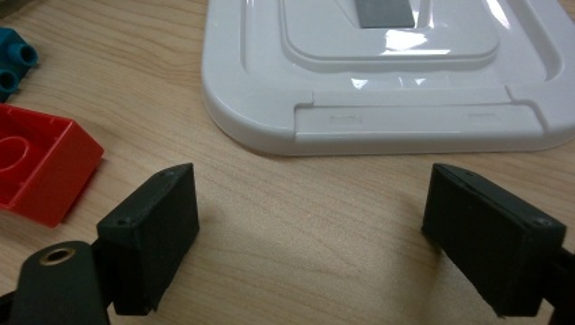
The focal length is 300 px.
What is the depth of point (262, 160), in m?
0.113
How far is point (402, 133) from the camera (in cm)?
10.9
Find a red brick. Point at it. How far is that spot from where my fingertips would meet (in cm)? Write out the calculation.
Where the fingertips would meet: pixel (309, 179), depth ≈ 11.2 cm
Red brick: pixel (42, 168), depth ≈ 8.7 cm
Forward = object depth - fingertip depth = 8.7 - 11.2 = -2.5 cm
Right of the fingertips ≈ -8.1 cm
Down from the fingertips ≈ -0.5 cm
Distance = √(forward² + right² + down²) = √((-2.5)² + (-8.1)² + (-0.5)²) = 8.5 cm
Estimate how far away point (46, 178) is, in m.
0.088
